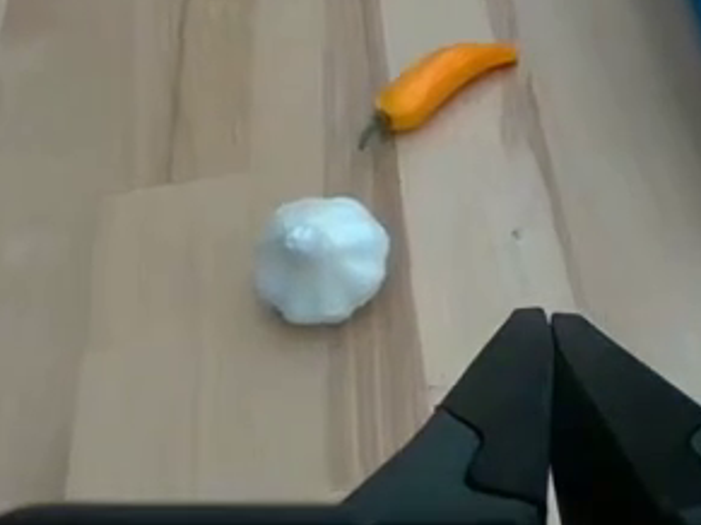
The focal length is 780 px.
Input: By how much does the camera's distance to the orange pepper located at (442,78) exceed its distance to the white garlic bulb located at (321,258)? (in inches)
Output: Approx. 1.6 inches.
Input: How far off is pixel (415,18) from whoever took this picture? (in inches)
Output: Approx. 10.9 inches.
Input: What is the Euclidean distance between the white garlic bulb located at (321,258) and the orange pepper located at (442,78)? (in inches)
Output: Approx. 3.1 inches.
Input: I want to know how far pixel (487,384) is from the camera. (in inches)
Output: Approx. 3.2 inches.
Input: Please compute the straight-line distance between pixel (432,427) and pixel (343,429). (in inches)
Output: Approx. 5.5 inches.
